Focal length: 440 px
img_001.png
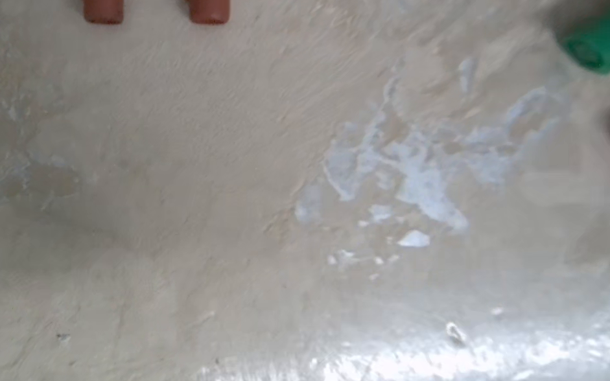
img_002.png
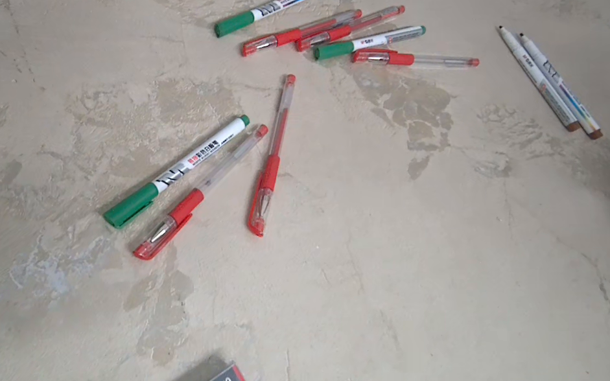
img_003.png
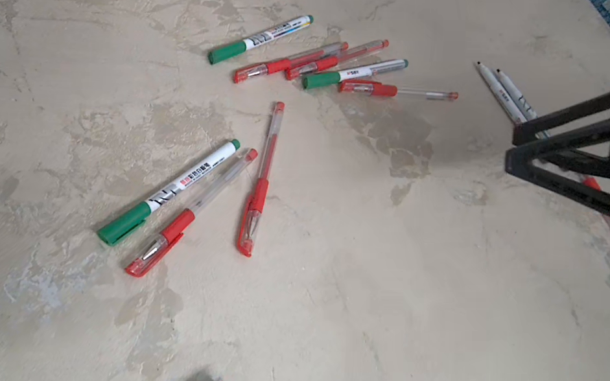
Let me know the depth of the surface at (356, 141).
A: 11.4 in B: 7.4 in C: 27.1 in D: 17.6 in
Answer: D
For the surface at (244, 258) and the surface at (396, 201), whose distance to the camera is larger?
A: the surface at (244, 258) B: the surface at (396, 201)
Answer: B
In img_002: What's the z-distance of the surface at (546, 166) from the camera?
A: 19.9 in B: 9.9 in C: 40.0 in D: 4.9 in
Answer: A
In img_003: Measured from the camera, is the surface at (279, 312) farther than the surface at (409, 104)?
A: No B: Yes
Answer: A
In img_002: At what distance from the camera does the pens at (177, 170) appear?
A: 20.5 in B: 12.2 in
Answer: B
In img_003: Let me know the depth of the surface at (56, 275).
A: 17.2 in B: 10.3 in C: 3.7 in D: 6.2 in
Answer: B
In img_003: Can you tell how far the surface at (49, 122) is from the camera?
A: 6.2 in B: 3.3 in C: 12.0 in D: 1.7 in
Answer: C
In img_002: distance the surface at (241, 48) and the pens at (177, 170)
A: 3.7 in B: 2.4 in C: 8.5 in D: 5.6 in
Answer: D
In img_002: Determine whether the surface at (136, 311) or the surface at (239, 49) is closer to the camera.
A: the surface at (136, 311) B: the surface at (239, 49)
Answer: A
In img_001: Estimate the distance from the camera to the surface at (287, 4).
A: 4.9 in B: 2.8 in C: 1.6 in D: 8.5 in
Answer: A
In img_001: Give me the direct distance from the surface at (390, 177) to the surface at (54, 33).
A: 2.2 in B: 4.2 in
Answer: B
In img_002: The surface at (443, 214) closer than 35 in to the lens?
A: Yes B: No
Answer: A
